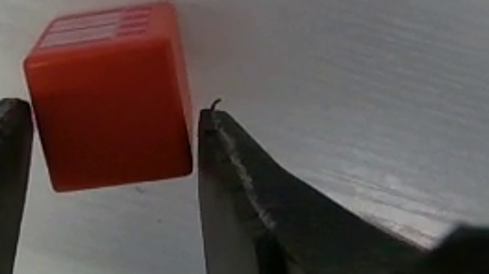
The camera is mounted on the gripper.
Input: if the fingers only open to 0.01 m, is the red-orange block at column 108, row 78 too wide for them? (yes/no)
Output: yes
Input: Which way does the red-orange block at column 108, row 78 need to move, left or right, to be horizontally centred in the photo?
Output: right
